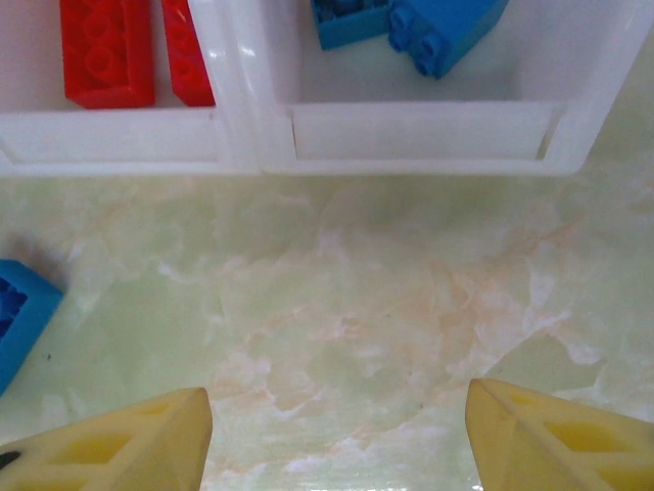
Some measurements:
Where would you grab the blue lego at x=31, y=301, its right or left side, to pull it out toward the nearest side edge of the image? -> Left
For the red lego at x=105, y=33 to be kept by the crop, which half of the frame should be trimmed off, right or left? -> Right
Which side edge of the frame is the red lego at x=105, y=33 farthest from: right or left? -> Right
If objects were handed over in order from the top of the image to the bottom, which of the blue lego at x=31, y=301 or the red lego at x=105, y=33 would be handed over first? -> The red lego
